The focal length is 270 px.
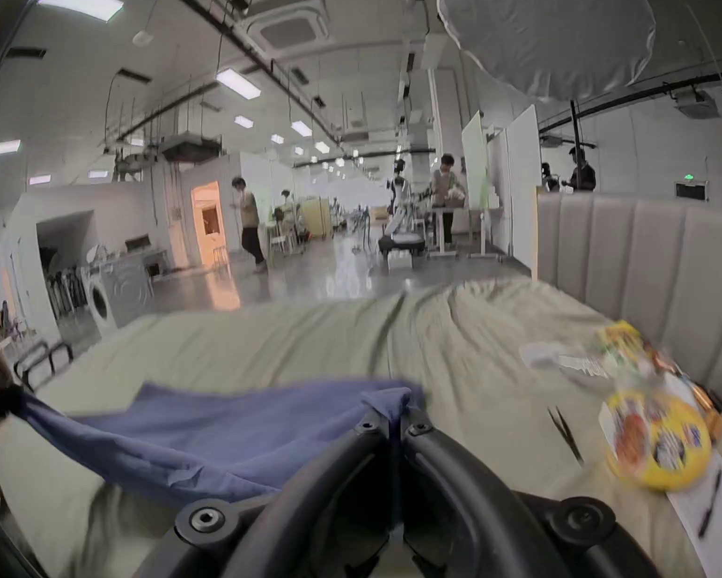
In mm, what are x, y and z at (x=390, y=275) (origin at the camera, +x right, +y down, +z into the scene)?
(348, -166, 3164)

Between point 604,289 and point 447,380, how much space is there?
22.38 inches

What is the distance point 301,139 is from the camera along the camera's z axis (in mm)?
6703

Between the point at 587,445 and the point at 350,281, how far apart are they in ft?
9.71

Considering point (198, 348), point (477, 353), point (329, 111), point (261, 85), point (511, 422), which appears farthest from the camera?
point (329, 111)

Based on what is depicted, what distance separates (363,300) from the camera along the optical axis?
0.96 meters

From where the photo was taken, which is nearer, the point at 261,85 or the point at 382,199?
the point at 261,85

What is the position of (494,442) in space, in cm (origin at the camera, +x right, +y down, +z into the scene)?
(18.1, 21.7, 29.9)

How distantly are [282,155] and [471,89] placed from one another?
5.21 meters

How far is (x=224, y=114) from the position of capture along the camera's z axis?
5925 millimetres

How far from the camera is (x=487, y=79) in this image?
14.168ft

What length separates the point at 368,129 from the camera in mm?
6691

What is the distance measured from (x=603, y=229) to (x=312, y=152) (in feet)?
24.86

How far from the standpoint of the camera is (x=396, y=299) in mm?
912

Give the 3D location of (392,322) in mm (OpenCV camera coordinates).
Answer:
(88, 94, 737)

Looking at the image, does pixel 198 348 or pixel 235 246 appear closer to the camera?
pixel 198 348

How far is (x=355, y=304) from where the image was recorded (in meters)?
0.93

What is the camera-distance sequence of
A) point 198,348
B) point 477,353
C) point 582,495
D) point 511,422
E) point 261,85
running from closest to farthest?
point 582,495, point 511,422, point 477,353, point 198,348, point 261,85

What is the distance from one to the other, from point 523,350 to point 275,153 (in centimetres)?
799.8

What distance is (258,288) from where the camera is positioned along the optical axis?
11.592ft

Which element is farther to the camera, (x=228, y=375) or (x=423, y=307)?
(x=423, y=307)

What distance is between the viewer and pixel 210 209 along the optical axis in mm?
6509

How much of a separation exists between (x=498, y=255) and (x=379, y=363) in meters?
3.37
